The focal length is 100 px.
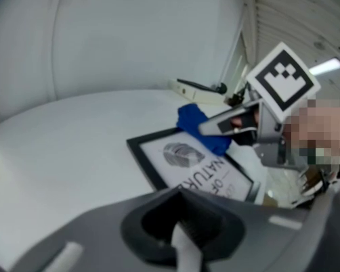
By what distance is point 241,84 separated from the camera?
295.3cm

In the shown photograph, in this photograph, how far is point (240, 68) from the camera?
7.816 ft

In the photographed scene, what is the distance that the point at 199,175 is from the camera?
139 mm

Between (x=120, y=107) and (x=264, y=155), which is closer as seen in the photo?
(x=264, y=155)

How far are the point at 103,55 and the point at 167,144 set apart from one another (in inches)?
19.05

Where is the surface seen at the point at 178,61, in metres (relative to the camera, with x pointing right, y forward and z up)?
(0.059, 0.653, 0.550)

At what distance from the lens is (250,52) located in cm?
203.1

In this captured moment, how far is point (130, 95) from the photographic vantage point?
38.0 cm

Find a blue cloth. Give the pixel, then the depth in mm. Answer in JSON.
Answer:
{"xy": [196, 124], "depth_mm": 197}

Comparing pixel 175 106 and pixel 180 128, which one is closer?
pixel 180 128

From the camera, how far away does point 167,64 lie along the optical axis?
1.988ft

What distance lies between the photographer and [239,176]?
0.15m

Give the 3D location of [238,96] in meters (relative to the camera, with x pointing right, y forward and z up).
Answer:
(1.850, 2.371, 1.087)

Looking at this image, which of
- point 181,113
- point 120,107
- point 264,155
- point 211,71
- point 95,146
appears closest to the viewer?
point 264,155

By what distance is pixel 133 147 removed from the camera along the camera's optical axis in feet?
0.49

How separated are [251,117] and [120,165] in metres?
0.19

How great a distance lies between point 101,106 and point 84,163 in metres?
0.21

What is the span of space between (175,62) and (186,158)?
29.09 inches
